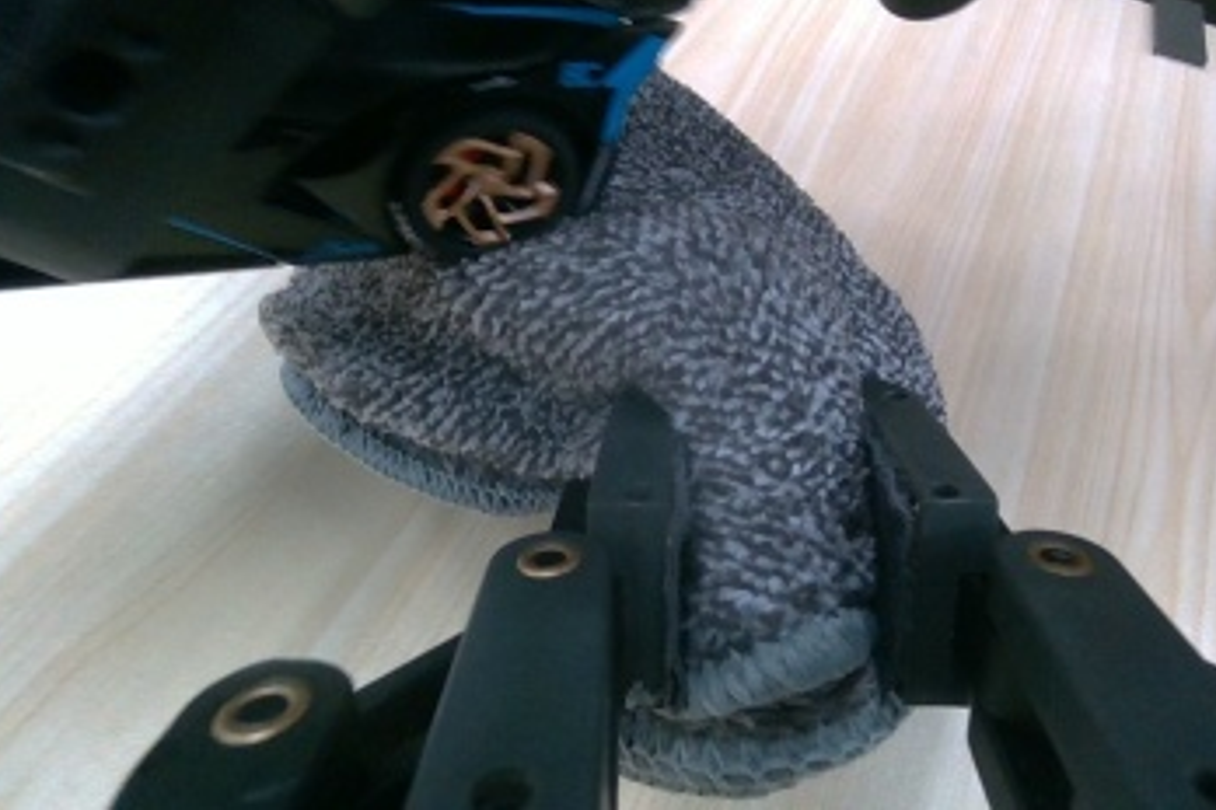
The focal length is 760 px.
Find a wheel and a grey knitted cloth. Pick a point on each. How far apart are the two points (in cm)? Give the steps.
Wheel: at (490, 172), depth: about 8.7 cm
Grey knitted cloth: at (700, 295), depth: about 9.0 cm
Gap across the image: about 2.8 cm
Depth gap = 9.0 - 8.7 = 0.3 cm
Straight-line distance = sqrt(gap across the image^2 + depth gap^2) = sqrt(2.8^2 + 0.3^2) = 2.8 cm
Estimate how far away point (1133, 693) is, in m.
0.053
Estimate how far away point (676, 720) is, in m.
0.085
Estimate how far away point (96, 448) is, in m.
0.161
